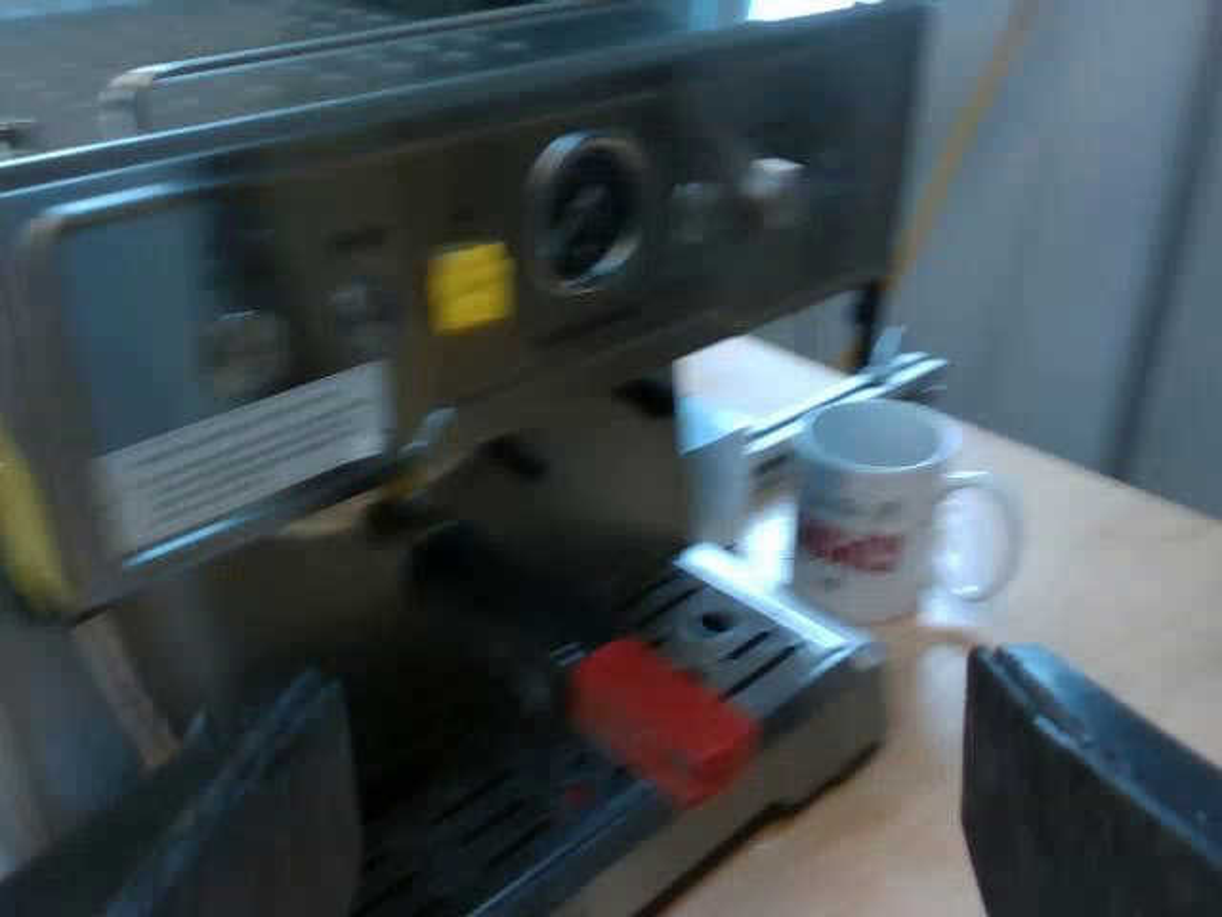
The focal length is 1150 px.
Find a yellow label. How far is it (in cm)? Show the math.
Position in the image: (468, 289)
Opposite edges: (468, 243), (473, 328)
Apparent span = sqrt((473 - 468)**2 + (328 - 243)**2) = 85 px
Physical span ~ 2.3 cm
Depth = focal length * physical span / apparent span = 1150 * 2.3 / 85 = 31.1 cm
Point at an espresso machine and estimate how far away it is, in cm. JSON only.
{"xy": [382, 249], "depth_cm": 28.2}
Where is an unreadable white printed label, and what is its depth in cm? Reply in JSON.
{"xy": [237, 459], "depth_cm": 27.6}
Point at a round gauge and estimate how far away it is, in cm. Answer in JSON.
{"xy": [587, 207], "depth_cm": 32.3}
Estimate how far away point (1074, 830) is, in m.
0.093
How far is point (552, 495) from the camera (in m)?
0.512
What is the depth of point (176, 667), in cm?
41.2
